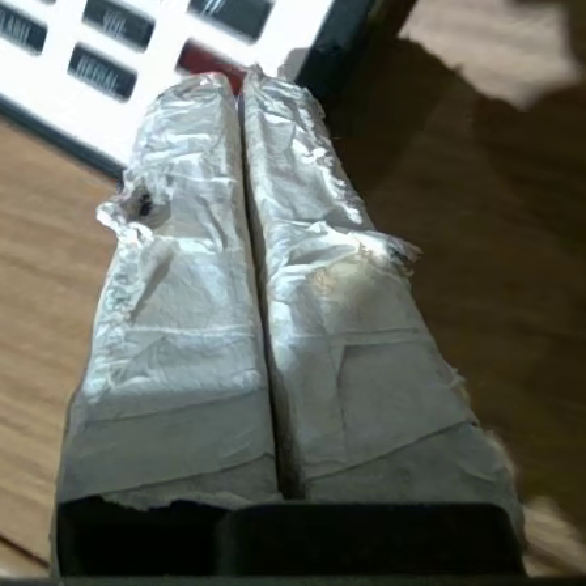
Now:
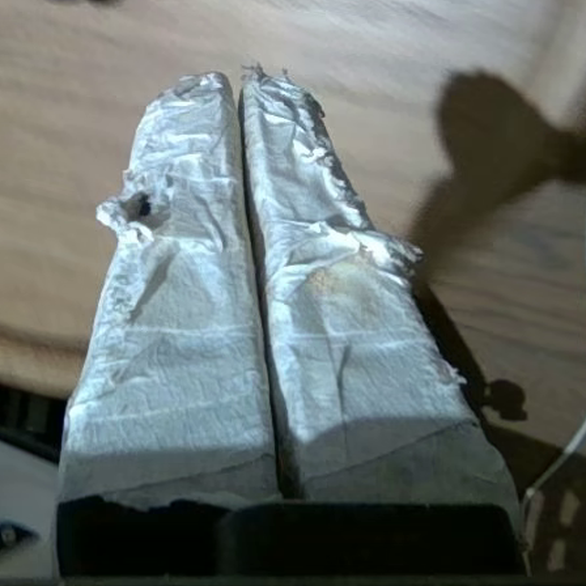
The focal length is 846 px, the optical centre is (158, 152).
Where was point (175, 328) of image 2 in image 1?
on the gripper
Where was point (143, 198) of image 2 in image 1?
on the gripper
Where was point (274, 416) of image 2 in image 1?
on the gripper
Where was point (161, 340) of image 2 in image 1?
on the gripper
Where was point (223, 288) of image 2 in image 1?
on the gripper
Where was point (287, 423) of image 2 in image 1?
on the gripper
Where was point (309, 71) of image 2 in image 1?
out of view
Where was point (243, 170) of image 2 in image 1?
on the gripper
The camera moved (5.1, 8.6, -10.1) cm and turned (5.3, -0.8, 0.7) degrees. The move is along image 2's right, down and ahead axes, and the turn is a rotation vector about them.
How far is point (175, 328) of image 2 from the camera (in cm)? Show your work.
Match in image 1: it moves with the camera, so can't triangulate
Depth by eye ≈ 7.9 cm
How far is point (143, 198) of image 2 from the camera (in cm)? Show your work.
Match in image 1: it moves with the camera, so can't triangulate
Depth by eye ≈ 9.7 cm
